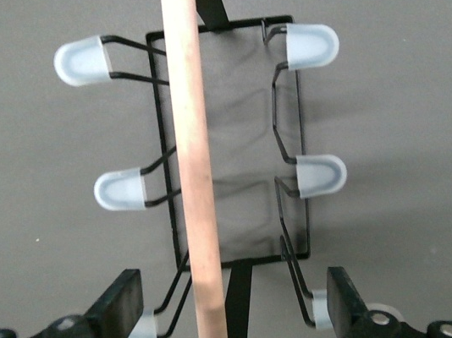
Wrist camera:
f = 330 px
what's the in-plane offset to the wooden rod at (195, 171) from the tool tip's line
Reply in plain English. The end effector points straight at the wooden rod at (195, 171) after shifting 1.5 centimetres left and 6.2 centimetres up.
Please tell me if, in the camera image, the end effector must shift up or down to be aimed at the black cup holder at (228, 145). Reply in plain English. To point right at the black cup holder at (228, 145), the image-frame shift for the gripper is up.
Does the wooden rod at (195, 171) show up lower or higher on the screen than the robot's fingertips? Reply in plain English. The wooden rod at (195, 171) is higher in the picture.
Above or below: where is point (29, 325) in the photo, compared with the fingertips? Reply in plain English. In the photo, point (29, 325) is below the fingertips.
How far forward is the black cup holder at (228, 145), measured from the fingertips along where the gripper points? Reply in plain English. In the gripper's forward direction, the gap from the tips to the black cup holder at (228, 145) measures 15.1 centimetres.
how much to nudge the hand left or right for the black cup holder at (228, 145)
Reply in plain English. Seen from the wrist camera, the black cup holder at (228, 145) is offset from the fingertips by 1.6 centimetres left.
